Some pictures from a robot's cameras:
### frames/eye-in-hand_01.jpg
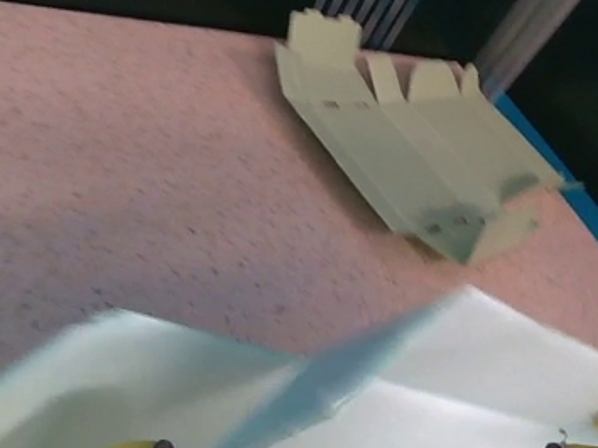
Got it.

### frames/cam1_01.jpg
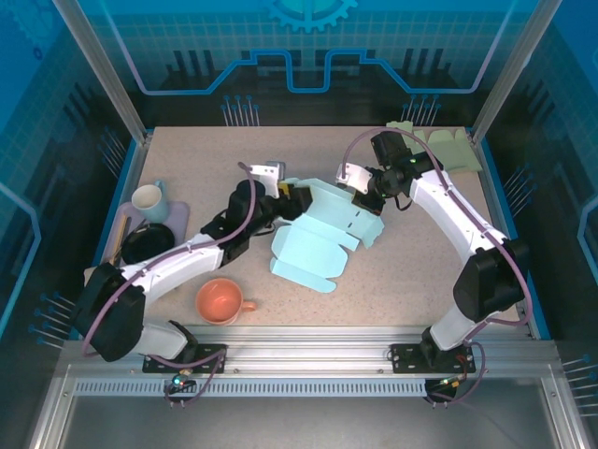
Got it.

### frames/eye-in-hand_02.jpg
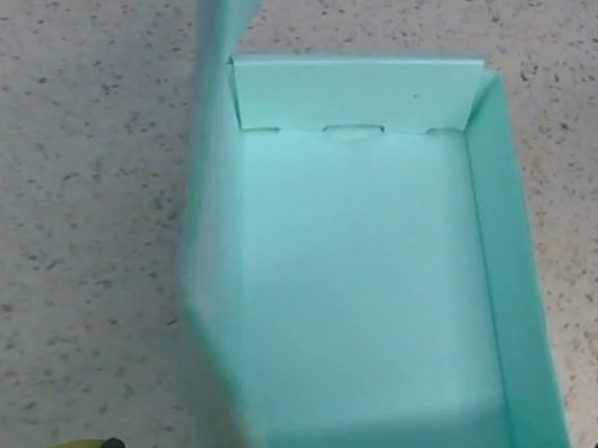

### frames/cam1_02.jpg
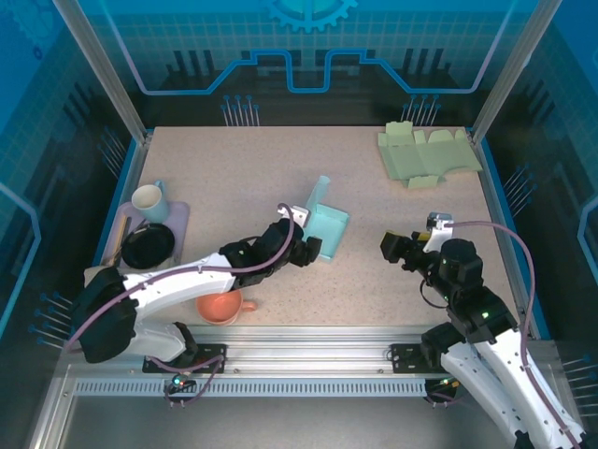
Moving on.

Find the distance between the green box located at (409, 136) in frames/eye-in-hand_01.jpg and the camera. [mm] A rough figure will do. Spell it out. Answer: Six hundred nine millimetres
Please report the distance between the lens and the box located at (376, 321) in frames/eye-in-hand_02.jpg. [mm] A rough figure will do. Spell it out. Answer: Two hundred forty-eight millimetres
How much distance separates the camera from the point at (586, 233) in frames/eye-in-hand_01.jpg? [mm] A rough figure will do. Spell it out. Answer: Six hundred forty-four millimetres
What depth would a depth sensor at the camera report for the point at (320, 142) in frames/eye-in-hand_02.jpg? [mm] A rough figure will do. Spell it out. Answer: Two hundred eighty-four millimetres
